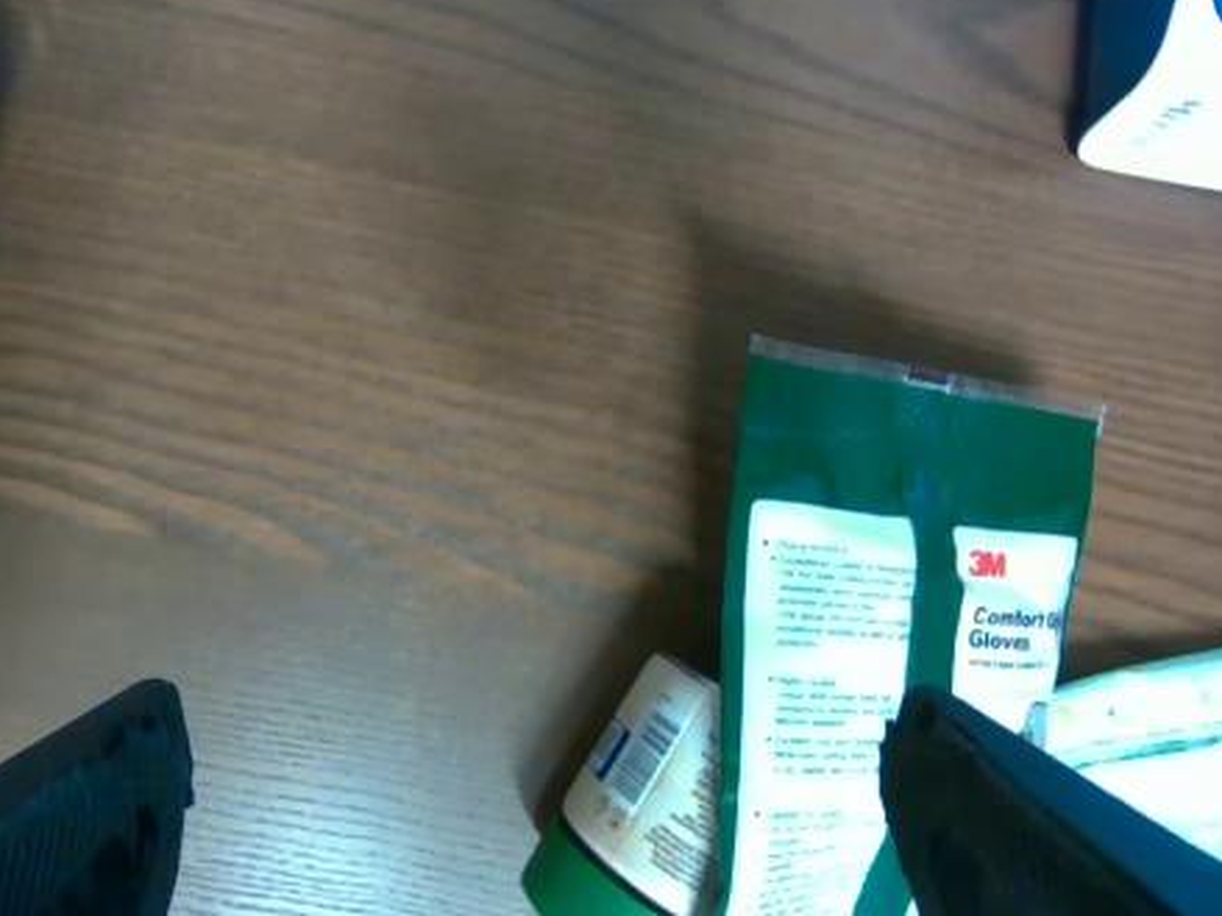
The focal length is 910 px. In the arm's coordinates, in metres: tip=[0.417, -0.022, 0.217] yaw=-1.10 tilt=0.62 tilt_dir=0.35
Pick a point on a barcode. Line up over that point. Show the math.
Barcode: at (649, 747)
Going straight down, the gripper lands at: (465, 613)
Offset right in the picture ≈ 0.052 m
Offset up in the picture ≈ -0.034 m
Picture right, in the arm's axes = (cos(yaw), sin(yaw)) = (cos(-1.10), sin(-1.10)) = (0.454, -0.891)
Picture up, in the arm's axes = (-sin(yaw), cos(yaw)) = (0.891, 0.454)
Move = offset right × picture right + offset up × picture up = 0.052 × (0.454, -0.891) + (-0.034) × (0.891, 0.454) = (-0.007, -0.062) m
Goal = tip + move = (0.417, -0.022) + (-0.007, -0.062) = (0.410, -0.084) m
Length of the move = √((-0.007)² + (-0.062)²) = 0.062 m
Lined up already (within 0.02 m)? 0.062 ≥ 0.02, so no
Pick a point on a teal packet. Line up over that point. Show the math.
Teal packet: at (908, 510)
Going straight down, the gripper lands at: (465, 613)
Offset right in the picture ≈ 0.123 m
Offset up in the picture ≈ 0.034 m
Picture right, in the arm's axes = (cos(yaw), sin(yaw)) = (cos(-1.10), sin(-1.10)) = (0.454, -0.891)
Picture up, in the arm's axes = (-sin(yaw), cos(yaw)) = (0.891, 0.454)
Move = offset right × picture right + offset up × picture up = 0.123 × (0.454, -0.891) + 0.034 × (0.891, 0.454) = (0.086, -0.094) m
Goal = tip + move = (0.417, -0.022) + (0.086, -0.094) = (0.503, -0.116) m
Length of the move = √(0.086² + (-0.094)²) = 0.127 m
Lined up already (within 0.02 m)? 0.127 ≥ 0.02, so no
